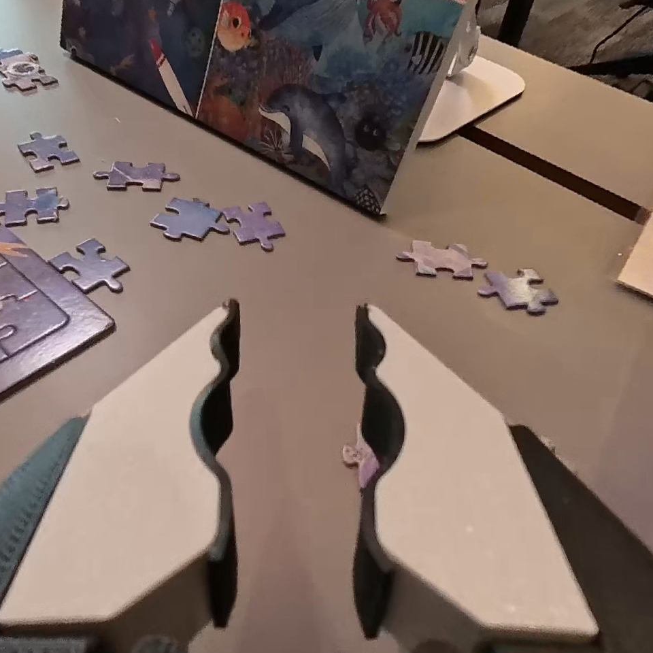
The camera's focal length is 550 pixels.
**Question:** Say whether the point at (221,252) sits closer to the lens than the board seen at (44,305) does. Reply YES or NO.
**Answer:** NO.

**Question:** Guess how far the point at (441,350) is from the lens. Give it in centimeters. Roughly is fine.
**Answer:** Estimated at 27cm.

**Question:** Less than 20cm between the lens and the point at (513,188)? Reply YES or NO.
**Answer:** NO.

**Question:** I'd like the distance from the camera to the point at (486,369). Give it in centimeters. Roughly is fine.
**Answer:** 26cm.

